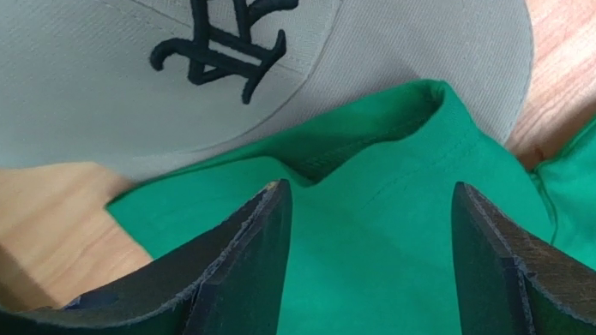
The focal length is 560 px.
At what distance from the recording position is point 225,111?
18.7 centimetres

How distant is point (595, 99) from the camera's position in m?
0.22

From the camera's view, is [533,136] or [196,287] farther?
[533,136]

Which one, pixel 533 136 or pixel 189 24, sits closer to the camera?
pixel 189 24

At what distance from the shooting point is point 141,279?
0.09 m

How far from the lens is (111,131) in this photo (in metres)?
0.18

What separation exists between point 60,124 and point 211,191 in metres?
0.08

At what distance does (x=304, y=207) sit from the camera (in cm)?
22.0

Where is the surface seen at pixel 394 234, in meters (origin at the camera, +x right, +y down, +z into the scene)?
(0.037, 0.026, 0.214)

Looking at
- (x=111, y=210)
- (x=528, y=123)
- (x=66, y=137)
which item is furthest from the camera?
(x=111, y=210)

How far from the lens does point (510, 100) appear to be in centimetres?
19.7

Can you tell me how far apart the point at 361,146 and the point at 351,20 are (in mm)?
46

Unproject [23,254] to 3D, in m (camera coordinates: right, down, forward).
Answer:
(-0.121, 0.038, 0.271)

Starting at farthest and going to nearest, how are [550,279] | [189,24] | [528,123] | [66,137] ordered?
1. [528,123]
2. [66,137]
3. [189,24]
4. [550,279]

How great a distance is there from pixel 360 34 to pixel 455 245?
0.297 feet

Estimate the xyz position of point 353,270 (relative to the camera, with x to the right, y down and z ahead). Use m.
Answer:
(0.024, 0.043, 0.235)

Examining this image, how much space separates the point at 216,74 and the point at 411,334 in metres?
0.15

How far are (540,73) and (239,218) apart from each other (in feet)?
0.54

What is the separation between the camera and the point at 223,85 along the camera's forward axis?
17.5 cm

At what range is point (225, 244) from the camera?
0.10 m

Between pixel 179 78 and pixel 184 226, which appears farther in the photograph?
pixel 184 226

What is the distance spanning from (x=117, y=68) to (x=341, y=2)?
3.22 inches

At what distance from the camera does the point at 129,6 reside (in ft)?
0.47
